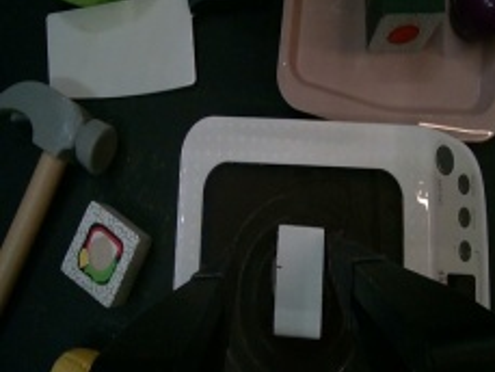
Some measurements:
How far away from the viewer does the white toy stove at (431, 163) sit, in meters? Approximately 0.185 meters.
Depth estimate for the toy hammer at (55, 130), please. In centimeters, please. Around 20.5 centimeters.
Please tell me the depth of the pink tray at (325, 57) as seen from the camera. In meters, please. Approximately 0.226 meters.
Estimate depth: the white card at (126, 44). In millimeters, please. Somewhere near 231 millimeters.
